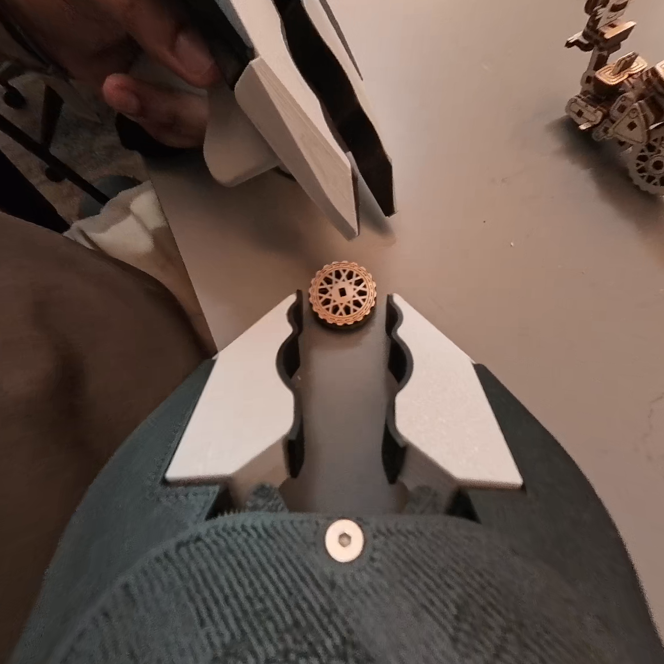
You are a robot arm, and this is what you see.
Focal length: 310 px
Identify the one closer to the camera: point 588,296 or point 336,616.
point 336,616
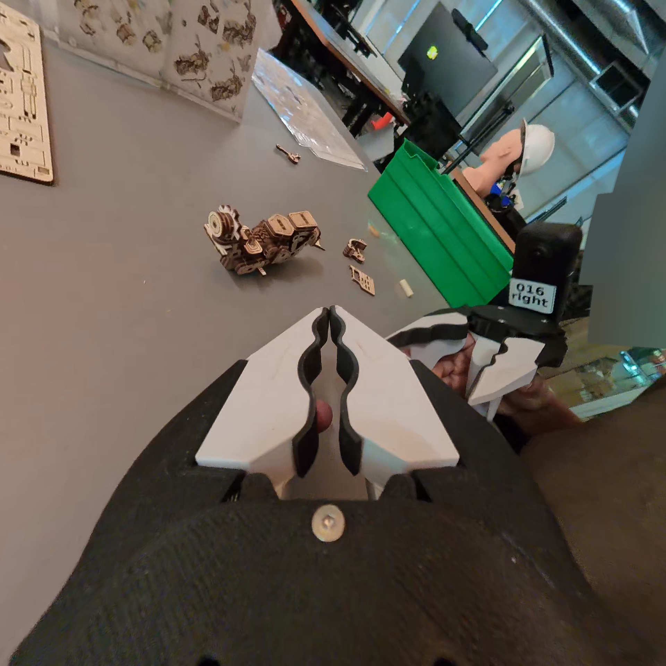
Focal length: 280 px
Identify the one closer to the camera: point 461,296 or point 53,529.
point 53,529
